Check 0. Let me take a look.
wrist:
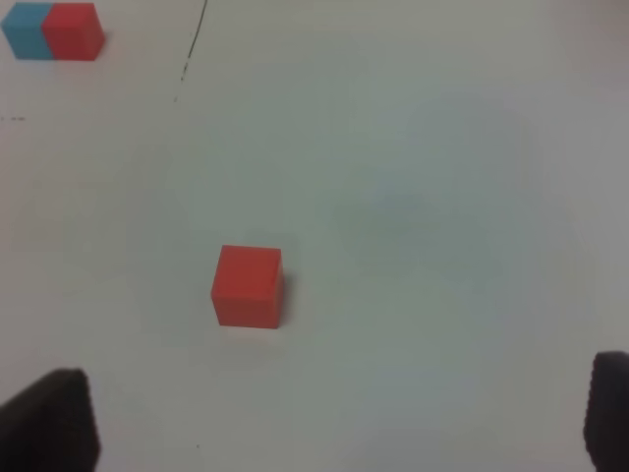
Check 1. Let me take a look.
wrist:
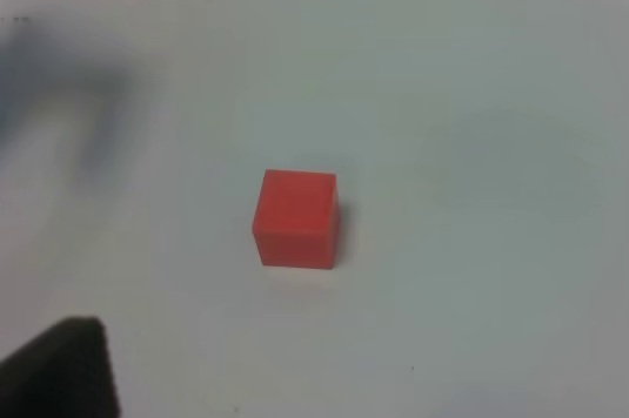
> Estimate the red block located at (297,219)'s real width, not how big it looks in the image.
Approx. 42 millimetres.
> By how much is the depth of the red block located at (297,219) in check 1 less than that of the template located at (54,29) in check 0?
147 millimetres.
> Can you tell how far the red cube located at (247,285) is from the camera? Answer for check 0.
Approx. 324 millimetres.
